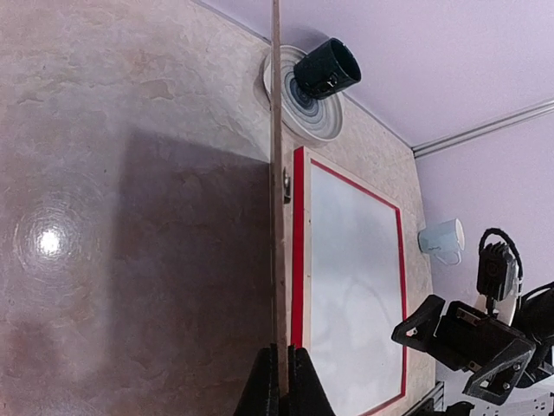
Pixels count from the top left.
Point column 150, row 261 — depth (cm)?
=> 27.1
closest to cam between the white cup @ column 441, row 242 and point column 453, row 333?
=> point column 453, row 333
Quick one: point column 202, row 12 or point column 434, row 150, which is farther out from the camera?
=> point column 434, row 150
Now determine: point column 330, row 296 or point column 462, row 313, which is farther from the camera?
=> point column 330, row 296
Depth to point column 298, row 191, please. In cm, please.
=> 42.5
